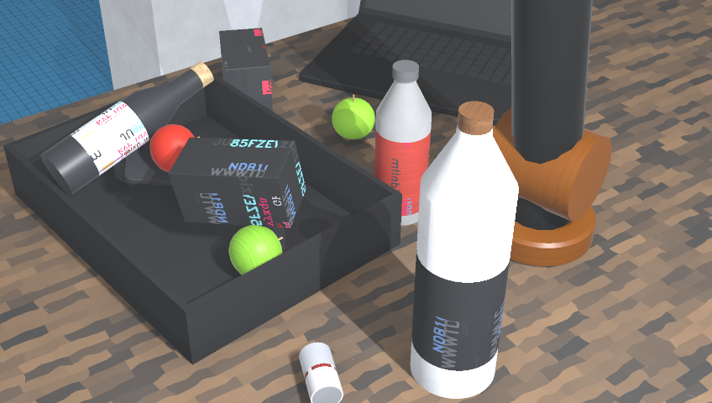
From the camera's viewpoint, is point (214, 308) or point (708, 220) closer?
point (214, 308)

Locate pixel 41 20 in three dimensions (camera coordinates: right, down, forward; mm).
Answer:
(-1054, -607, 3274)

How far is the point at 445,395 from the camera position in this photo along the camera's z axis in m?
0.980

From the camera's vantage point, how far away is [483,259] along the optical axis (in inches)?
34.42

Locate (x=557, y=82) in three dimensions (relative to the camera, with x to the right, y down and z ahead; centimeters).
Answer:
(20.7, -12.2, 100.0)

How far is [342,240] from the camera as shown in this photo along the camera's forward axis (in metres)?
1.094

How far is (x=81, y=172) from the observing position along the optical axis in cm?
115.7

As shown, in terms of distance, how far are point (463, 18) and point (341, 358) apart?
2.487 feet

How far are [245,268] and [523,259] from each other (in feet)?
1.059

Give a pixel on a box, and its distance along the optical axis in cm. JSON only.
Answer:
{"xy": [247, 63], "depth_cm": 137.4}

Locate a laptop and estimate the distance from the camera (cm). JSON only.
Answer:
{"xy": [430, 38], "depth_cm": 158.2}

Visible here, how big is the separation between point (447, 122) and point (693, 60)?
449mm

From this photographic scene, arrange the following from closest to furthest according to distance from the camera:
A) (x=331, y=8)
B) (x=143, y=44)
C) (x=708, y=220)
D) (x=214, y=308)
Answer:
(x=214, y=308) < (x=708, y=220) < (x=143, y=44) < (x=331, y=8)

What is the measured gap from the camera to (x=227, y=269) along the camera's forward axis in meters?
1.132

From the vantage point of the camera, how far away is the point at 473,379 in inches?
38.12

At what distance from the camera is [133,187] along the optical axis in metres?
1.262

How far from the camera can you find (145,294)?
103.7 cm

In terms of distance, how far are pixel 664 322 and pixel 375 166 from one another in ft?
1.238

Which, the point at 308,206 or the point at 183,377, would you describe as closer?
the point at 183,377
